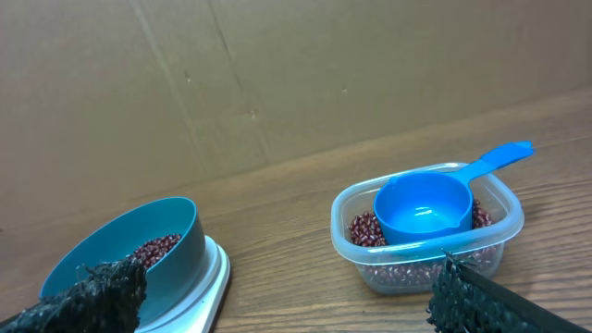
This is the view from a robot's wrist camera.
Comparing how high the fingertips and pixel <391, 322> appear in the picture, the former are higher.
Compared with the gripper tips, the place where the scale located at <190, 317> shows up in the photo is lower.
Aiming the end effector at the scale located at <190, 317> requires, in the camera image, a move down.
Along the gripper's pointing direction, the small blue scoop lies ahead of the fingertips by 20 centimeters.
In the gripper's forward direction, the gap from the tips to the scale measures 14 centimeters.
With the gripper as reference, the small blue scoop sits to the right.
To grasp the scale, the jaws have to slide left.
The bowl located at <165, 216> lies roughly 35 centimeters from the fingertips.
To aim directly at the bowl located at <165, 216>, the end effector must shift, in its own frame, down.
